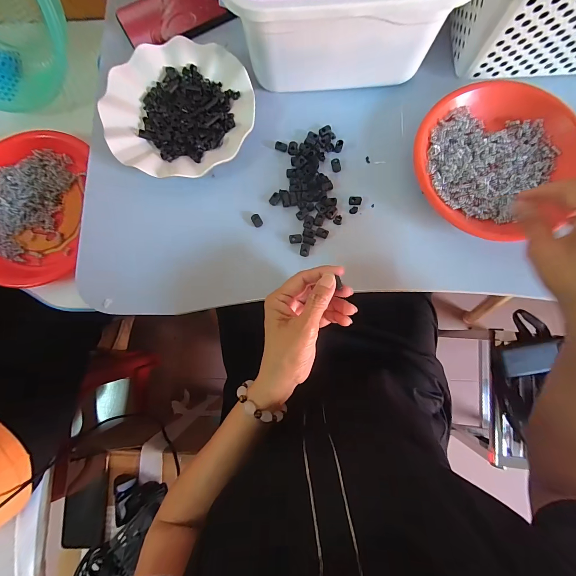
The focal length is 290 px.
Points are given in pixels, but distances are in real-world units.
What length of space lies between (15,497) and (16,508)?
2.4 cm

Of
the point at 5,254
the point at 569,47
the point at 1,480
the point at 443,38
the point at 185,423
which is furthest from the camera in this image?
the point at 185,423

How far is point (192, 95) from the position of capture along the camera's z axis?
0.369 meters

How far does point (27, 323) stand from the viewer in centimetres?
74.0

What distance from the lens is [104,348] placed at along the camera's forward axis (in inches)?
35.31

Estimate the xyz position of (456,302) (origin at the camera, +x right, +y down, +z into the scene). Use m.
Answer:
(0.580, 0.051, 0.999)

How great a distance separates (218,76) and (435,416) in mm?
597

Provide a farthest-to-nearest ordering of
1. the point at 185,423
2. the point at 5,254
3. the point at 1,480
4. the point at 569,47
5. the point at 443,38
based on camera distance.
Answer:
1. the point at 185,423
2. the point at 1,480
3. the point at 5,254
4. the point at 443,38
5. the point at 569,47

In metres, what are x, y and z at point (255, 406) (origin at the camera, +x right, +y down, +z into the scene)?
(-0.033, 0.118, 0.289)

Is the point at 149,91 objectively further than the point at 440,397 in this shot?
No

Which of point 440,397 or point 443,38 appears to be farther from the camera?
point 440,397

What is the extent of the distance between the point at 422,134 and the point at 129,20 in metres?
0.409

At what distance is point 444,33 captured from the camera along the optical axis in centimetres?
37.7

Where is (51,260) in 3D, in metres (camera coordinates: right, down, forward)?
(-0.341, -0.040, 0.419)

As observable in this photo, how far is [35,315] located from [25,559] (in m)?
0.515

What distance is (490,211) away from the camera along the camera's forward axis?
0.346m

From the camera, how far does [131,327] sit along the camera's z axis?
0.954 meters

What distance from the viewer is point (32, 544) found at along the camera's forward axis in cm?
53.7

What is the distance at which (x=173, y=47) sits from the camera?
36.8 cm

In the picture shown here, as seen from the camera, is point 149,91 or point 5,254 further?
point 5,254

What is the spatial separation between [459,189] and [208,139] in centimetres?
31.1

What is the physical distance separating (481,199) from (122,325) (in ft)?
3.282

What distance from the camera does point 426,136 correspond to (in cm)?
35.1
